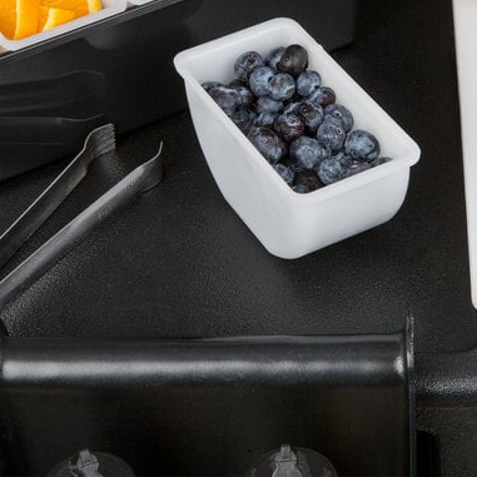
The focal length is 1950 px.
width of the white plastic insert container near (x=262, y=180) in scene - 86 mm.
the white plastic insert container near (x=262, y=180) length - 125 mm.
